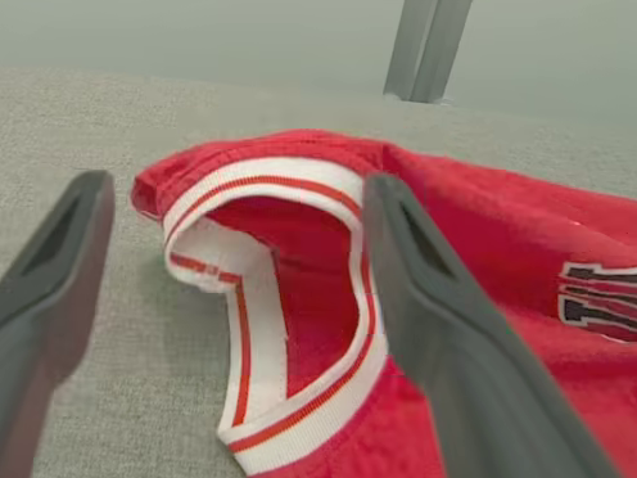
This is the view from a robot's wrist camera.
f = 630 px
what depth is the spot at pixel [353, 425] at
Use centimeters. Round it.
roughly 22 cm
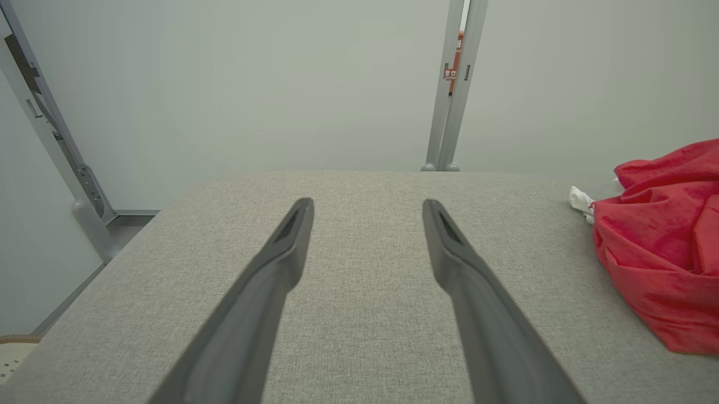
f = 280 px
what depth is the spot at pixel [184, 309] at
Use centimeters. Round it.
roughly 23 cm
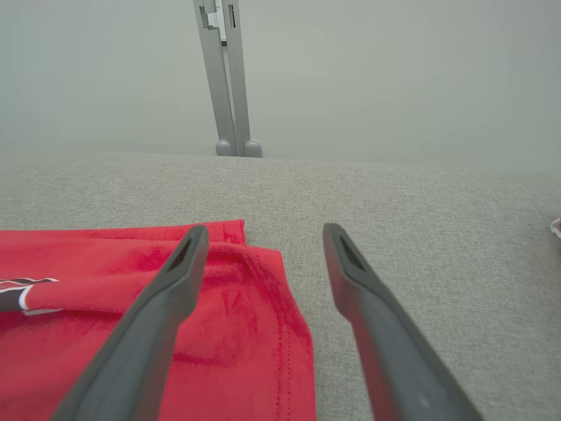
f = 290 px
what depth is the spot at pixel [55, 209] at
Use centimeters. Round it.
roughly 27 cm
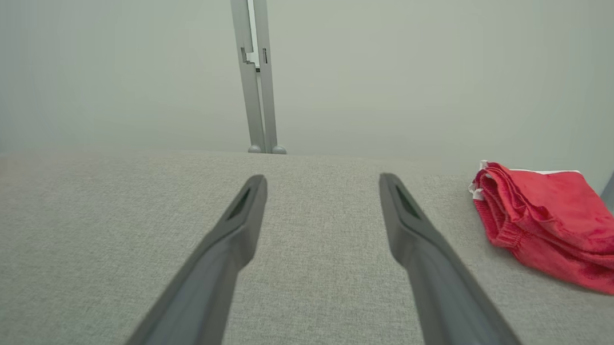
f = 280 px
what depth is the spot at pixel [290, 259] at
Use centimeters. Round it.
roughly 27 cm
